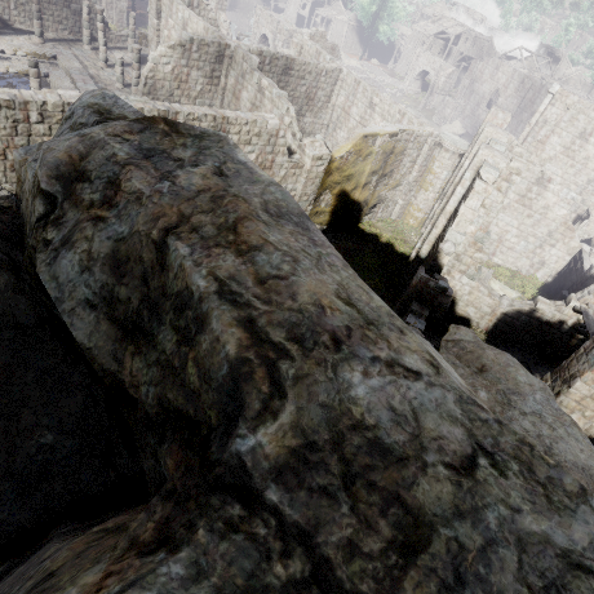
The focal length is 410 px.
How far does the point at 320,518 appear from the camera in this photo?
1061mm

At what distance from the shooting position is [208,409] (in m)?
1.37

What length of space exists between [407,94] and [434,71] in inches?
216

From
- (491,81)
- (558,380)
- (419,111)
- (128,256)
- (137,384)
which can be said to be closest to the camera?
(137,384)

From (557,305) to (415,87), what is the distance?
65299 millimetres

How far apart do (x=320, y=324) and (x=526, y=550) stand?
932 mm

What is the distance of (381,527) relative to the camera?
3.51ft

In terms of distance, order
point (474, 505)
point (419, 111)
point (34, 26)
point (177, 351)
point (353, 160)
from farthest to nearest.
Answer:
point (419, 111) → point (34, 26) → point (353, 160) → point (177, 351) → point (474, 505)

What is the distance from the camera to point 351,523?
107 centimetres

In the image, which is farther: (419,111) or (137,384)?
(419,111)

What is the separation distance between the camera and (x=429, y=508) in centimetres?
112

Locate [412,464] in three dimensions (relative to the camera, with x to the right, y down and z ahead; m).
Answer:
(0.35, 0.51, 1.19)

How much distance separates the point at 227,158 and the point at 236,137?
61.0 ft

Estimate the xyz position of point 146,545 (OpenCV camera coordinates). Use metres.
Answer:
(-0.40, 0.67, 1.07)

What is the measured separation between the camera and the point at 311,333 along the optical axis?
143cm

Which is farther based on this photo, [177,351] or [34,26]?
[34,26]

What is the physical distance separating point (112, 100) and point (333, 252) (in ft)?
6.66

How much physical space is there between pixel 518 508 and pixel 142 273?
1.64 m

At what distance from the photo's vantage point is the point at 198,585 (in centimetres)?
93

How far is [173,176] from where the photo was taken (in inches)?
80.8

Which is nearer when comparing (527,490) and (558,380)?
(527,490)

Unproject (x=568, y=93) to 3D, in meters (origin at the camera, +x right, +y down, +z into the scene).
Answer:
(20.73, -15.29, 31.97)

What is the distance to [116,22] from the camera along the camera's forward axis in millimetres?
51015
